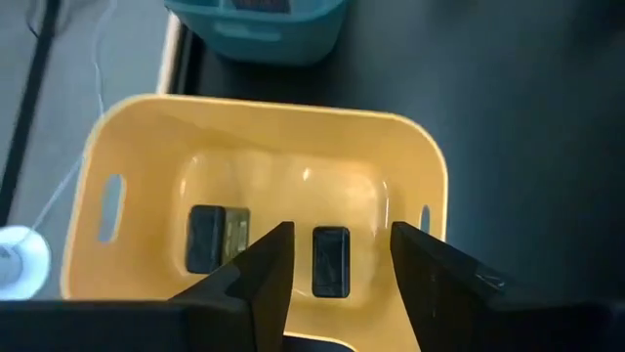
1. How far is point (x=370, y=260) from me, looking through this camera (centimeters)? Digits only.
33.3
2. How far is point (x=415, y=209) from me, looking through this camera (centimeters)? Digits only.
27.4
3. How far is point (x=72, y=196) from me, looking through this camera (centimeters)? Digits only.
123.4
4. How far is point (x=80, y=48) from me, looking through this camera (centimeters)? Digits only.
131.6
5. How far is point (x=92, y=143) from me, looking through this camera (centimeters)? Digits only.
24.6
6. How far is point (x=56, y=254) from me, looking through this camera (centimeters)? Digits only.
120.9
